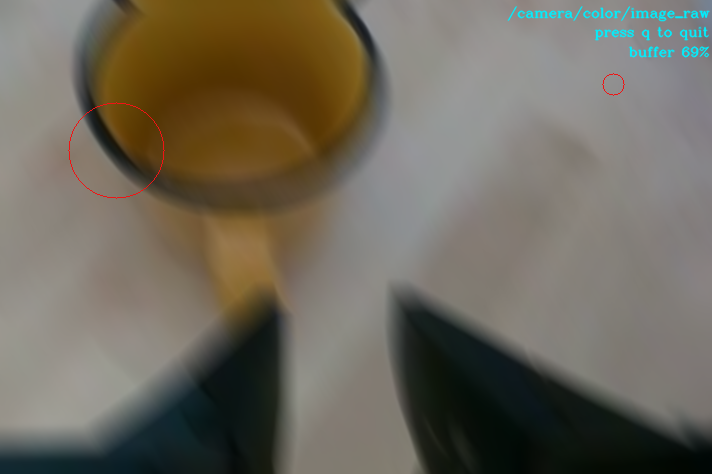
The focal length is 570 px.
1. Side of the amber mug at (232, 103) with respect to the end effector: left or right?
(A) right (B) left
(B) left
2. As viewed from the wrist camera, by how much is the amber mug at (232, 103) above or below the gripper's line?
up by 0.9 centimeters
